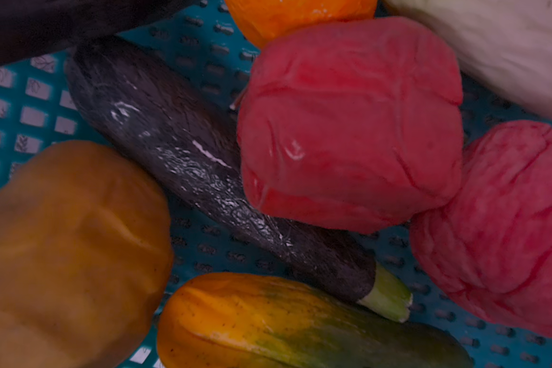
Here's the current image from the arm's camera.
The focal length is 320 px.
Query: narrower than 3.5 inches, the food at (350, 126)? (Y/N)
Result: Y
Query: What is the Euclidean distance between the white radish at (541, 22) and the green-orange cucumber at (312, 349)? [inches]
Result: 5
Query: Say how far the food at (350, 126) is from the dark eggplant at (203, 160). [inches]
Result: 2
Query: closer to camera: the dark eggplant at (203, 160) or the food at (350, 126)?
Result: food
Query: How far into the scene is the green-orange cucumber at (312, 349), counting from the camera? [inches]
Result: 5
